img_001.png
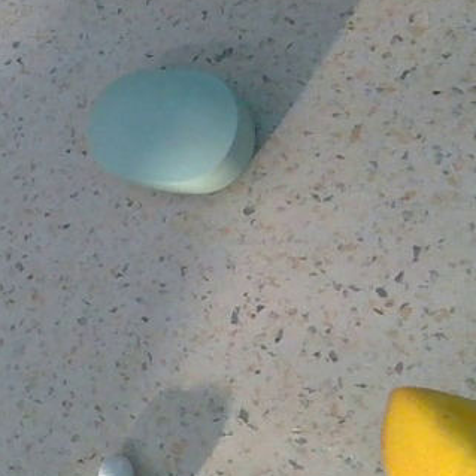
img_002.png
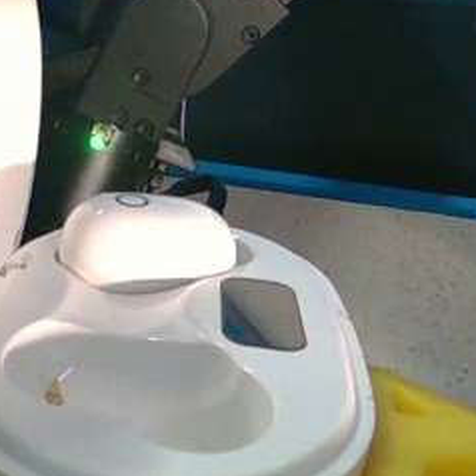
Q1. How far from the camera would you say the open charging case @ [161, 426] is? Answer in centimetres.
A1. 7.0 centimeters

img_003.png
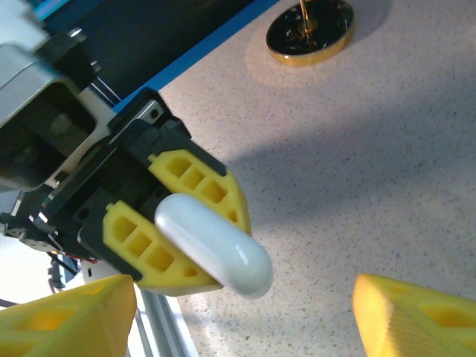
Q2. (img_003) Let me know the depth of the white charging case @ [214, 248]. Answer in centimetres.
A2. 11.3 centimeters

